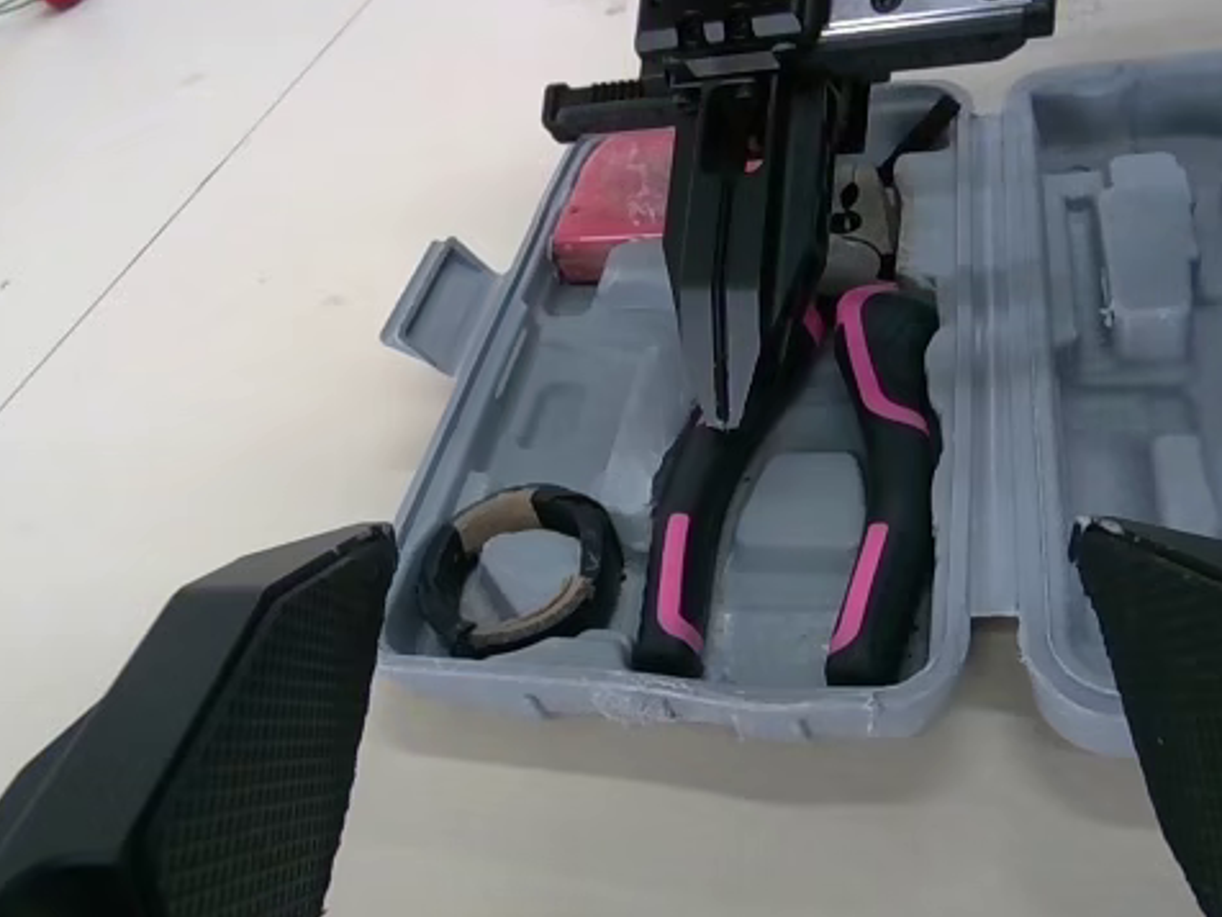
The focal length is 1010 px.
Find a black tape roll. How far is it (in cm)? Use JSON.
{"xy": [522, 509], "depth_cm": 22.6}
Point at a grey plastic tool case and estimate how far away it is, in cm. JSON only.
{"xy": [1128, 366], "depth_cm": 21.4}
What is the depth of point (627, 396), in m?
0.249
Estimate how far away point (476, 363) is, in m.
0.253
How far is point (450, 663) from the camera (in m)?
0.194
